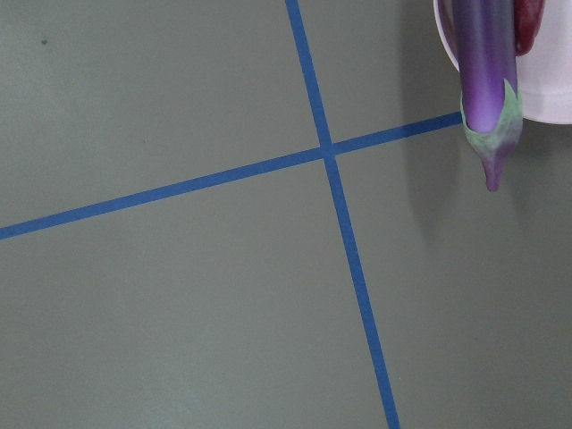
Input: Distance to the spot at pixel 539,63 exceeds distance to the spot at pixel 493,70 by how much?
Output: 2.0 inches.
Input: Which is further into the scene, the spot at pixel 309,26 or the spot at pixel 466,80?
Output: The spot at pixel 309,26.
Input: How far back from the lens is the spot at pixel 483,391?
Output: 13.9 inches.
Input: How far off is the spot at pixel 265,374 from whoever took this picture?
Output: 14.4 inches.
Input: If I'm looking through this camera, how far away is the spot at pixel 333,278?
Output: 14.1 inches.
